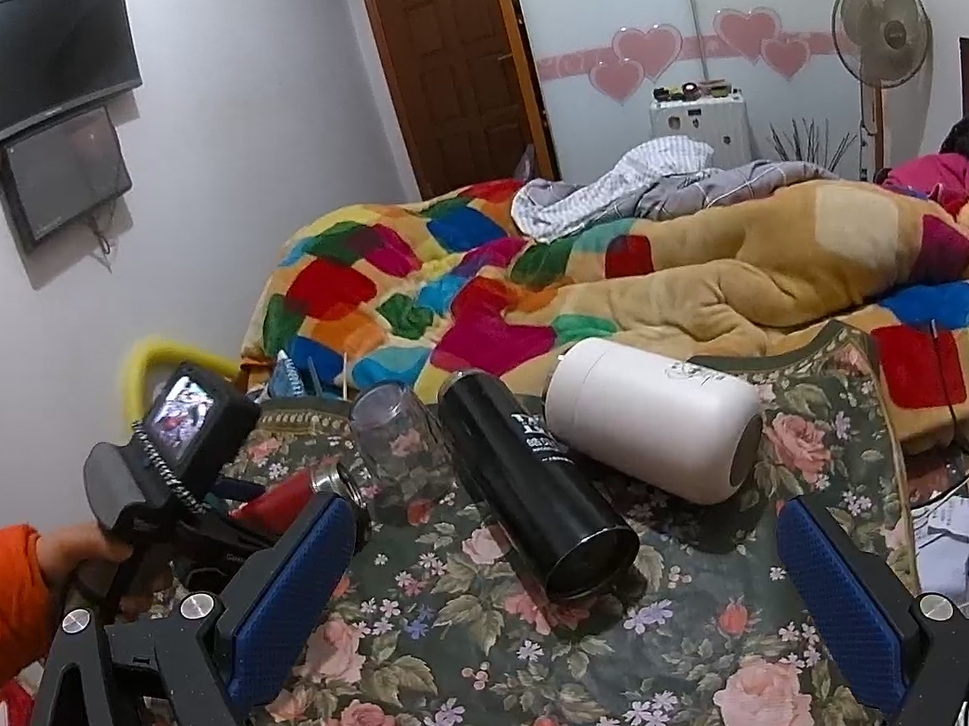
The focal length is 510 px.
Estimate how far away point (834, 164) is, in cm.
177.3
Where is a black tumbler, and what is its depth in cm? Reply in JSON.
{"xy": [578, 546], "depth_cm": 24.8}
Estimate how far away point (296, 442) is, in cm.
48.3
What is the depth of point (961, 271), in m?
0.530
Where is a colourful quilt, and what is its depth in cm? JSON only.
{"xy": [415, 293], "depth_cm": 90.2}
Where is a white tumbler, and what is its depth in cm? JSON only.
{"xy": [678, 425], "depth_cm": 28.1}
